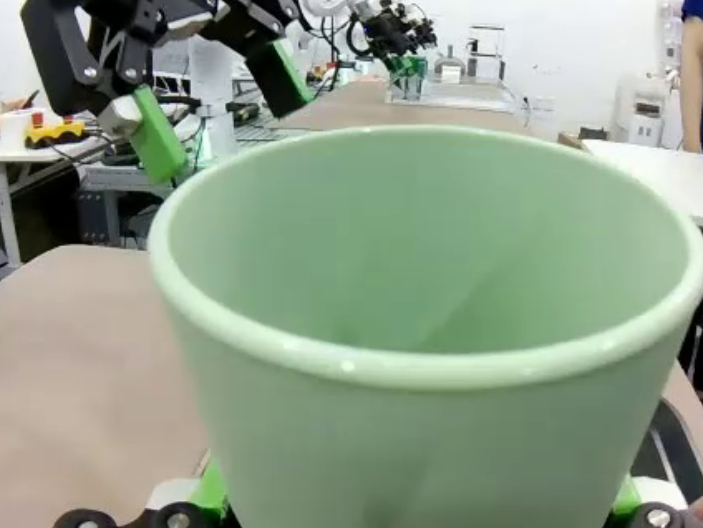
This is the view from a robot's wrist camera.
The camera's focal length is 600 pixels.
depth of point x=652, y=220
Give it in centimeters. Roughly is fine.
9 cm

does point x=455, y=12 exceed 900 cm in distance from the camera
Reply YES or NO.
NO

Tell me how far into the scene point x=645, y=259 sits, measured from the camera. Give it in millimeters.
93 mm

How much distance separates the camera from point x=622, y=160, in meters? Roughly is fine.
1.10 m

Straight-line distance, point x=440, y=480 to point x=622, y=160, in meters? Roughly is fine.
1.19 m

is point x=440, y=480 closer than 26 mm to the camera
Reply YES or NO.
NO

